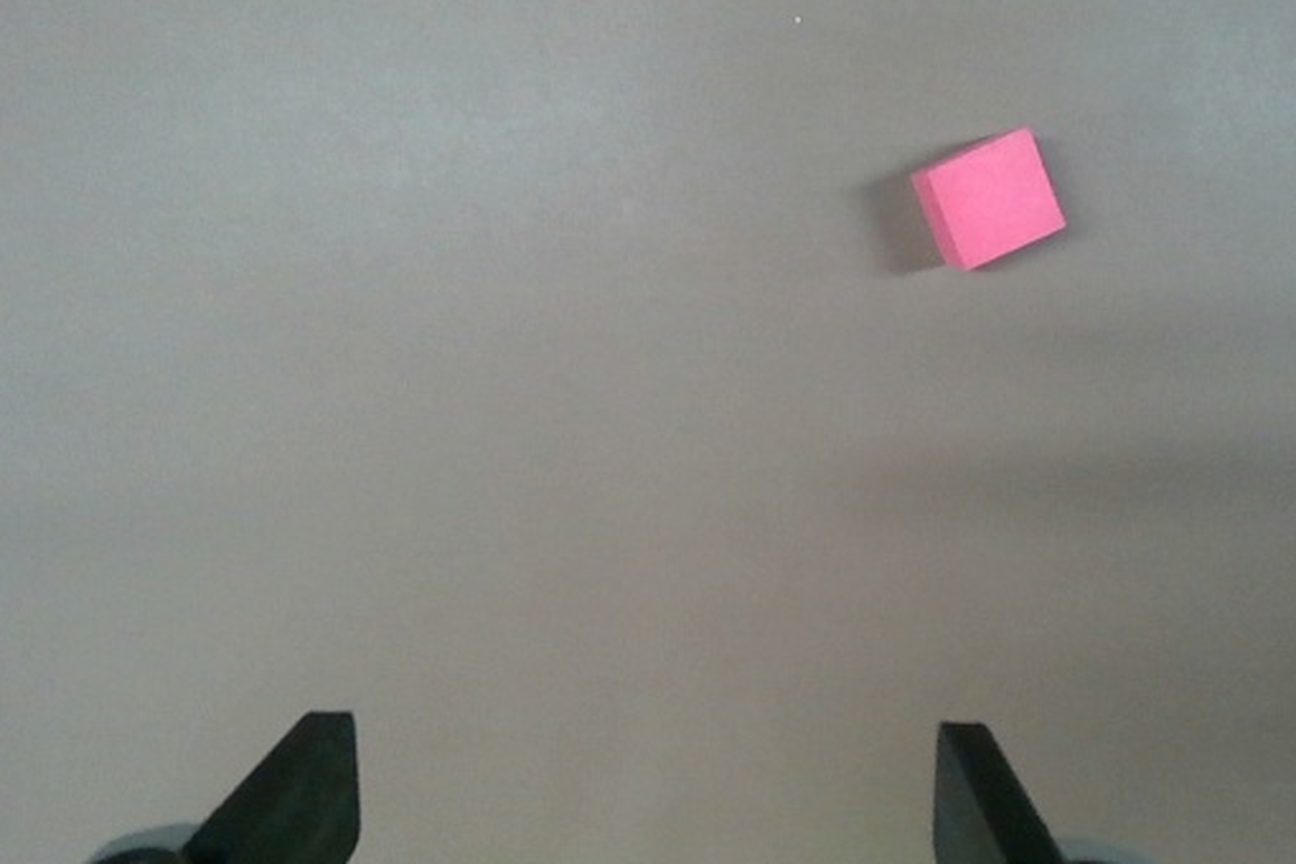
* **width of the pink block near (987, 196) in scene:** 6.6 cm
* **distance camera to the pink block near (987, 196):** 53.7 cm
